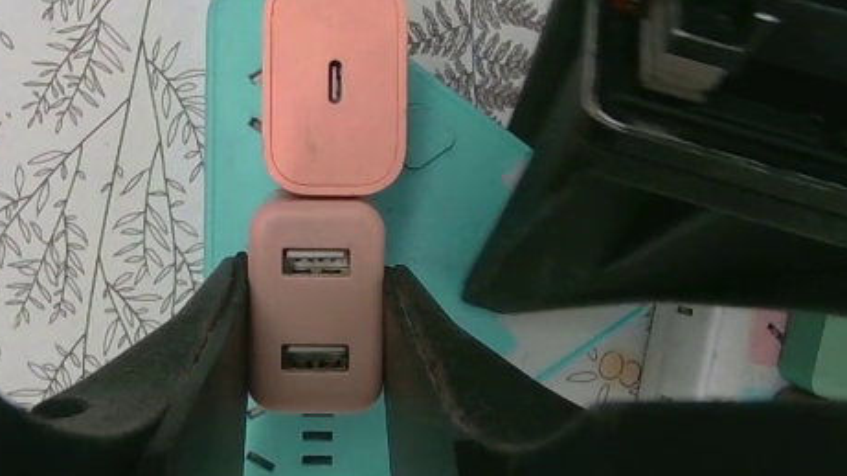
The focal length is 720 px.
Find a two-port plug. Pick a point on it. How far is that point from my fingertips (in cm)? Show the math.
Where the fingertips would meet: pixel (320, 279), depth ≈ 14.9 cm
Two-port plug: pixel (315, 335), depth ≈ 13.3 cm
Forward = object depth − fingertip depth = 13.3 − 14.9 = -1.6 cm
Right of the fingertips ≈ -0.1 cm
Down from the fingertips ≈ 0.8 cm
Total distance = √(forward² + right² + down²) = √((-1.6)² + (-0.1)² + 0.8²) = 1.8 cm
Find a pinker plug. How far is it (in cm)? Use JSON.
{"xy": [331, 79], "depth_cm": 13.5}
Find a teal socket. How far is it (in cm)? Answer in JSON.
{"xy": [230, 114], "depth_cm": 16.8}
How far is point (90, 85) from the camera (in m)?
0.20
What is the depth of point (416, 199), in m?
0.18
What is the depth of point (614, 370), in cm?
24.0
